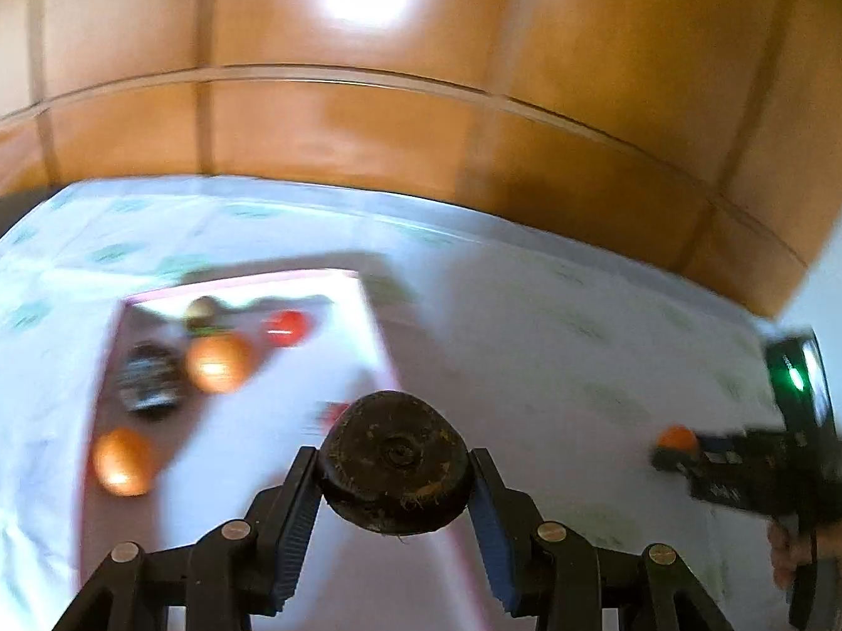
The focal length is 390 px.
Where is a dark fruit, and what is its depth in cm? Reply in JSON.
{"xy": [393, 462], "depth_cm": 10.7}
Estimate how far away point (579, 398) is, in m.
0.30
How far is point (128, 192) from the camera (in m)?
0.42
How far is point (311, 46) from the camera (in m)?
0.35
